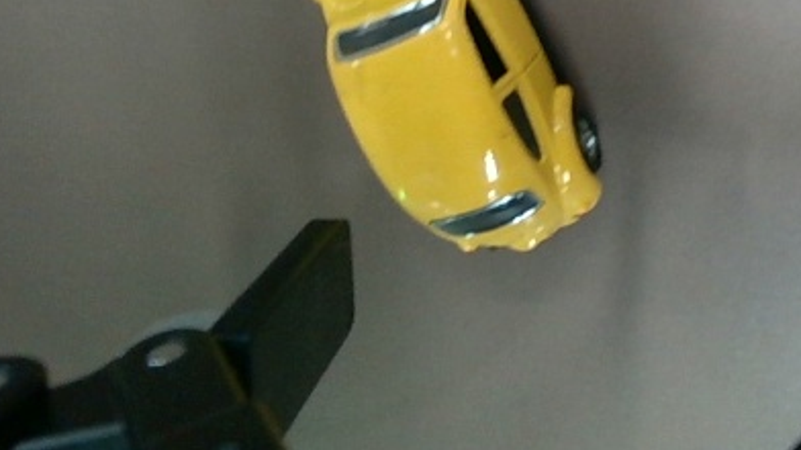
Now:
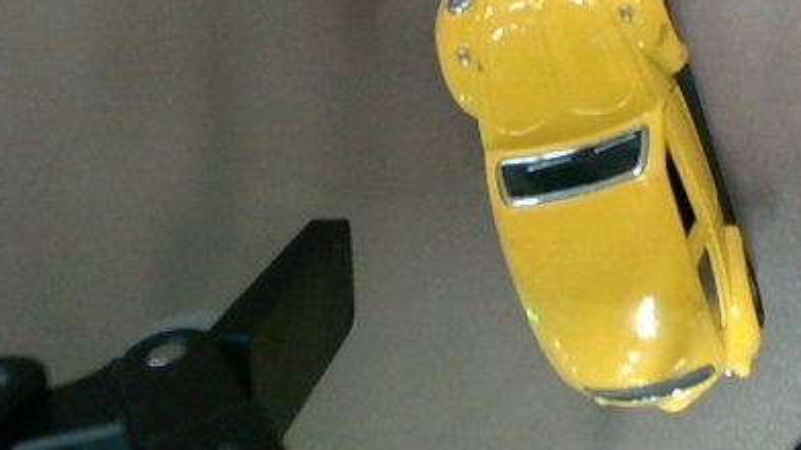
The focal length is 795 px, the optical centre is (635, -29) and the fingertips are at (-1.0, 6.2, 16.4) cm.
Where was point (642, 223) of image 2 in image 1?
[445, 63]
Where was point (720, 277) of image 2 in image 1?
[533, 116]
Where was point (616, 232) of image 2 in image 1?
[424, 72]
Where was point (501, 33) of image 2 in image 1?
out of view
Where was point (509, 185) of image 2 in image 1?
[343, 48]
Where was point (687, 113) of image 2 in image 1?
out of view
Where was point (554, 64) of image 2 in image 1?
out of view
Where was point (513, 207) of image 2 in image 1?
[343, 63]
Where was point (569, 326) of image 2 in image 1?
[398, 158]
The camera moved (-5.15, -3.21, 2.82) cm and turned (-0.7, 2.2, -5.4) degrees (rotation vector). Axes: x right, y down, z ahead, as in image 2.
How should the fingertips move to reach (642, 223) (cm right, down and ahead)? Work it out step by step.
In image 1: (445, 63)
Lens distortion: small
With the camera's turn undone = (445, 63) rotated by (0.7, -2.2, 5.4) degrees = (405, 34)
Shift in x = 405 - 642 = -237 px
Pixels from centre = 405 - 635 = -230 px
Depth = (focal length · move right - pixels from centre · move ahead) / shift = (795 · (-5.15) - (-230) · 2.82) / (-237) = (-4094.25 - (-648.6)) / (-237) = -3445.65 / (-237) = 14.5 cm
Right of the camera = (x - centre x) · depth / focal length = (642 - 635) · 14.5 / 795 = 0.1 cm
Down from the camera = (y - centre y) · depth / focal length = (223 - (-29)) · 14.5 / 795 = 4.6 cm
From the fingertips = (right, down, depth) - fingertips = (0.1, 4.6, 14.5) - (-1.0, 6.2, 16.4) = (1.1, -1.6, -1.9) cm
Would the fingertips close on that exact spot? maybe
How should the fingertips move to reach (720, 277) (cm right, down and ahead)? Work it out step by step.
In image 1: (533, 116)
Lens distortion: small
With the camera's turn undone = (533, 116) rotated by (0.7, -2.2, 5.4) degrees = (489, 95)
Shift in x = 489 - 720 = -231 px
Pixels from centre = 489 - 635 = -146 px
Depth = (focal length · move right - pixels from centre · move ahead) / shift = (795 · (-5.15) - (-146) · 2.82) / (-231) = (-4094.25 - (-411.72)) / (-231) = -3682.53 / (-231) = 15.9 cm
Right of the camera = (x - centre x) · depth / focal length = (720 - 635) · 15.9 / 795 = 1.7 cm
Down from the camera = (y - centre y) · depth / focal length = (277 - (-29)) · 15.9 / 795 = 6.1 cm
From the fingertips = (right, down, depth) - fingertips = (1.7, 6.1, 15.9) - (-1.0, 6.2, 16.4) = (2.7, -0.1, -0.5) cm
Would the fingertips close on that exact spot? maybe
